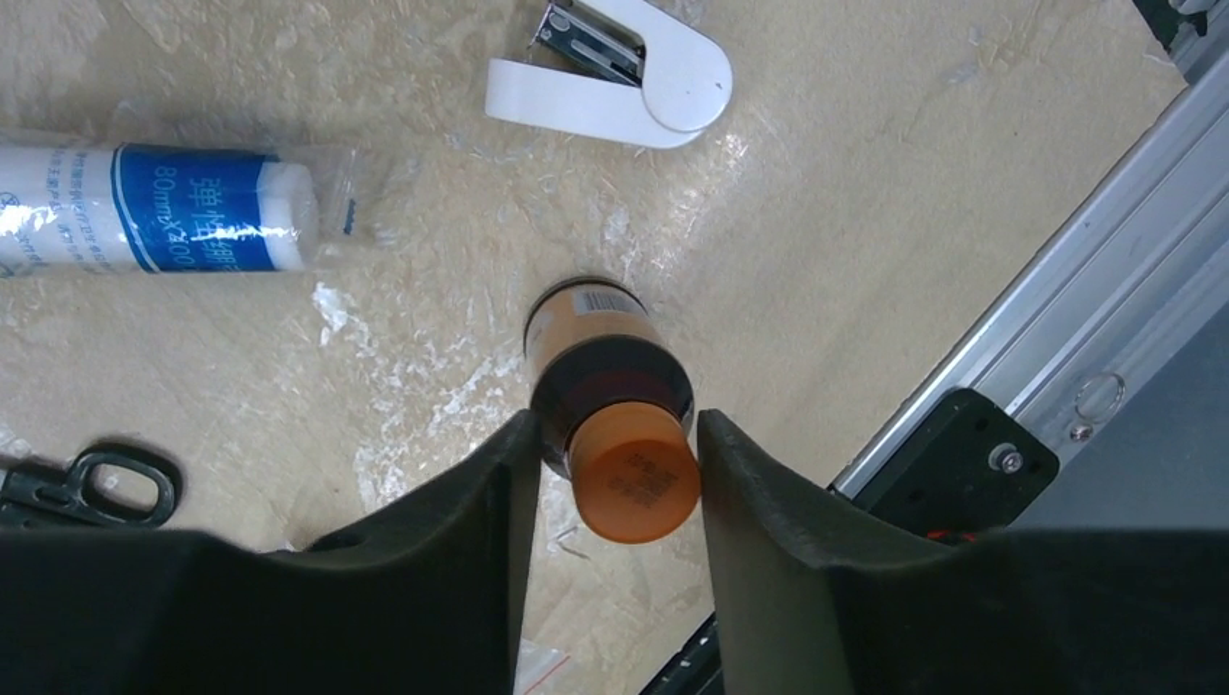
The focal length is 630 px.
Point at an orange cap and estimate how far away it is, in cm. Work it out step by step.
Pixel: (634, 466)
Edges: (621, 404), (648, 541)
Size in pixels = √((648 − 621)² + (541 − 404)²) = 140 px
Actual size ≈ 3.0 cm
Depth = focal length × actual size ÷ size in pixels = 630 × 3.0 ÷ 140 = 13.5 cm
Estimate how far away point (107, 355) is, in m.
0.198
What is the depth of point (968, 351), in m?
0.260
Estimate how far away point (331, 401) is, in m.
0.218
